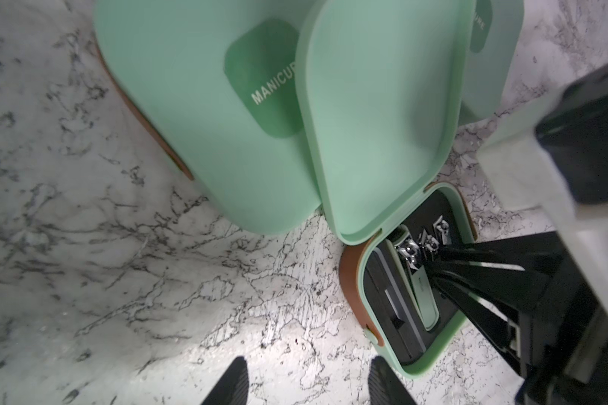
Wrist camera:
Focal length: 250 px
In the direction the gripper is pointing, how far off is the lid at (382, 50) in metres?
About 0.054 m along the axis.
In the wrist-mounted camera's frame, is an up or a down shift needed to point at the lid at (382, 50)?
Needs to go up.
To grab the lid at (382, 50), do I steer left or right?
Right, I think.
